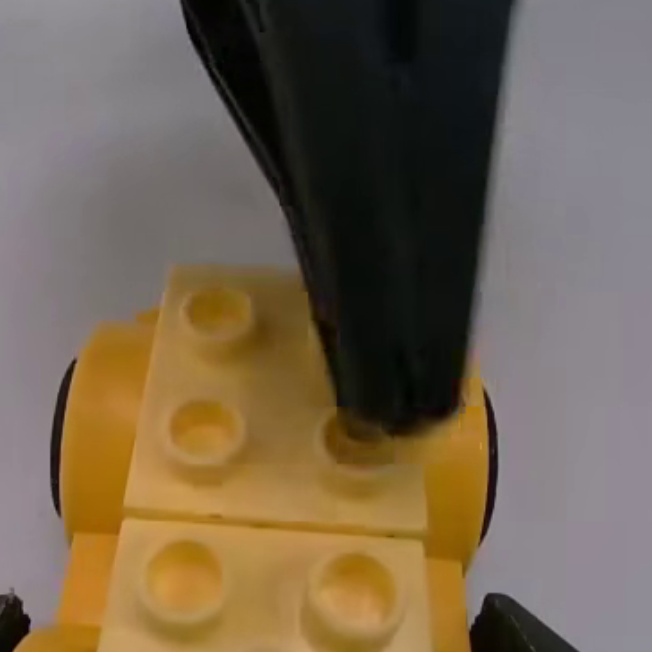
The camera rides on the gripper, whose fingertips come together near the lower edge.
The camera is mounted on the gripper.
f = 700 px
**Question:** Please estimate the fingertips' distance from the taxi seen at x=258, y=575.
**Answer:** 3.2 centimeters

